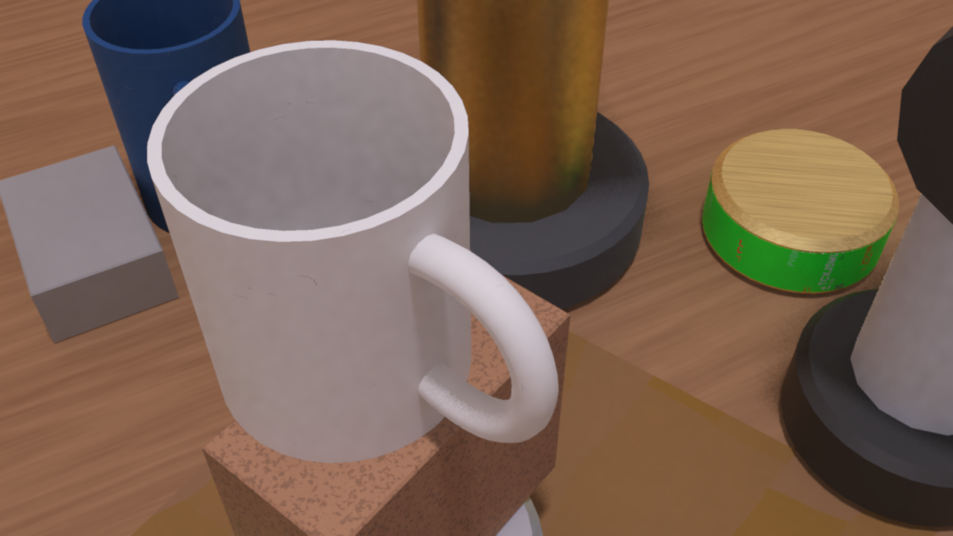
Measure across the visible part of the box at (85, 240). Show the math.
Real span ≈ 5.6 cm
Edges: (21, 263), (148, 219)
Span in pixels = sqrt((148 - 21)^2 + (263 - 219)^2) = 134 px
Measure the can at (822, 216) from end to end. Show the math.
Real span ≈ 8.1 cm
Edges: (708, 188), (889, 233)
Span in pixels = sqrt((889 - 708)^2 + (233 - 188)^2) = 187 px
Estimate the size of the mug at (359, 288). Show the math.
Real span ≈ 10.4 cm
Edges: (280, 46), (410, 442)
Span in pixels = sqrt((410 - 280)^2 + (442 - 46)^2) = 417 px
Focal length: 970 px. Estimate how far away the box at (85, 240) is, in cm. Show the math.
Depth = focal length * real span / span in pixels = 970 * 5.6 / 134 = 40.5 cm
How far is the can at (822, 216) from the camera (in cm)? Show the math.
Depth = focal length * real span / span in pixels = 970 * 8.1 / 187 = 42.0 cm
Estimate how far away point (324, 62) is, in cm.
23.8
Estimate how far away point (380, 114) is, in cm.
24.7
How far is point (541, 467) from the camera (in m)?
0.329
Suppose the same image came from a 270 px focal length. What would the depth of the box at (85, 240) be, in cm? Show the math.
Depth = focal length * real span / span in pixels = 270 * 5.6 / 134 = 11.3 cm
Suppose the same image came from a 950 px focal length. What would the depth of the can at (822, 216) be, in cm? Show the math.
Depth = focal length * real span / span in pixels = 950 * 8.1 / 187 = 41.1 cm
